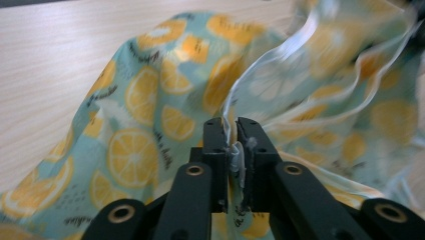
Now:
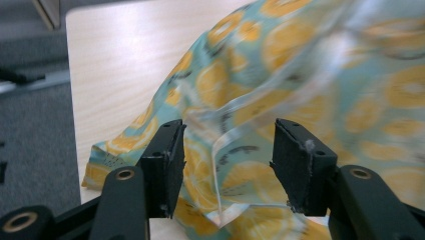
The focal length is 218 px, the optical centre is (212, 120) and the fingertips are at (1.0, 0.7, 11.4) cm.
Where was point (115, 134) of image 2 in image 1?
[19, 178]
